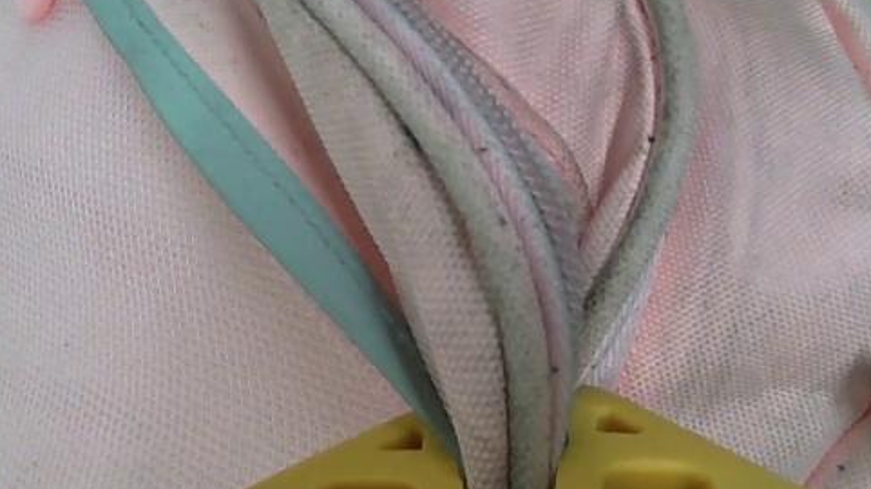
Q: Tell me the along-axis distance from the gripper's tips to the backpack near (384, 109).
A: Approximately 0.8 centimetres.
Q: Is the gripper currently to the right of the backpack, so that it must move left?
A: Yes
